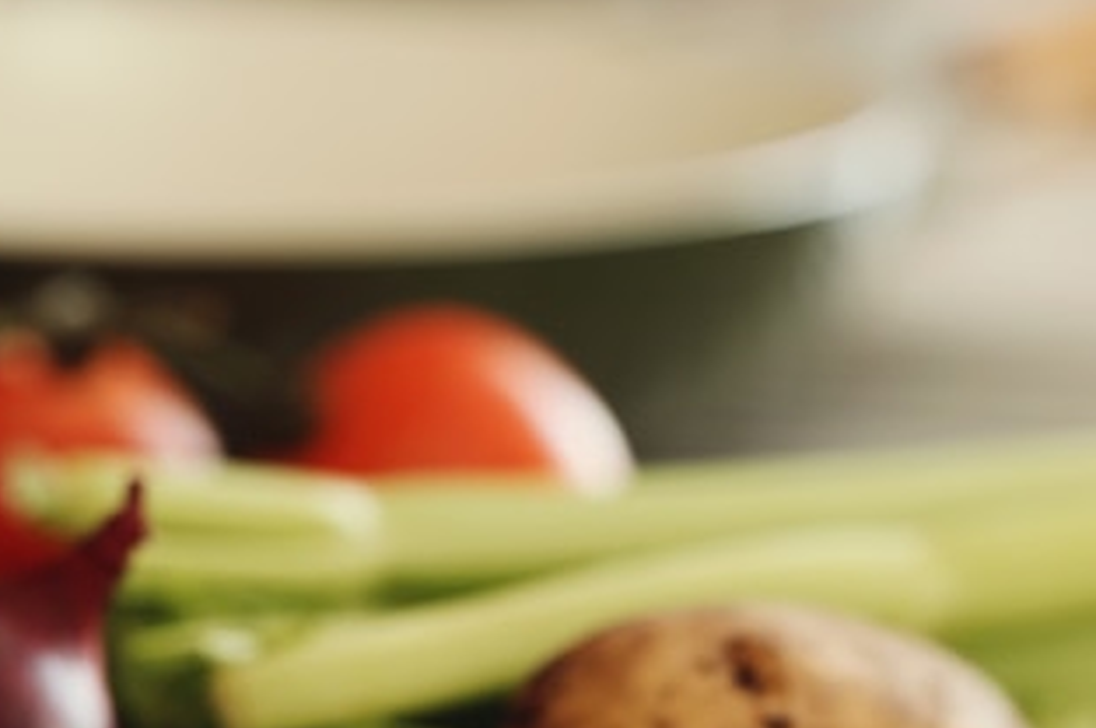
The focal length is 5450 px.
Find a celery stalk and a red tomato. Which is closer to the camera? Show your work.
Celery stalk: pixel (537, 631), depth: about 83.1 cm
Red tomato: pixel (456, 404), depth: about 93.4 cm
Depths: 83.1 < 93.4
Closer to the camera: celery stalk
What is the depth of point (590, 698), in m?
0.785
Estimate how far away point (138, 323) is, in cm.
96.2
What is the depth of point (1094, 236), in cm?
126.1
